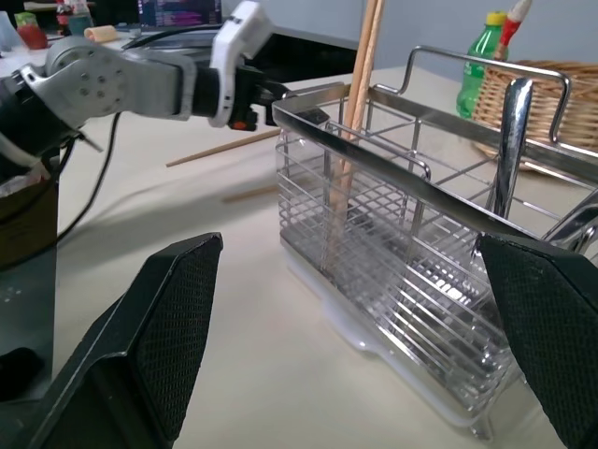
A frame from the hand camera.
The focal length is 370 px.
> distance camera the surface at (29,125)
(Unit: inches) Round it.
11 inches
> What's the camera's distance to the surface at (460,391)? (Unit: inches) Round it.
8 inches
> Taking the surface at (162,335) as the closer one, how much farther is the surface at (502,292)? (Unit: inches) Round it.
1 inch
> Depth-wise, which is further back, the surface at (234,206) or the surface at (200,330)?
The surface at (234,206)
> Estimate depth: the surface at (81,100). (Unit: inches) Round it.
11 inches
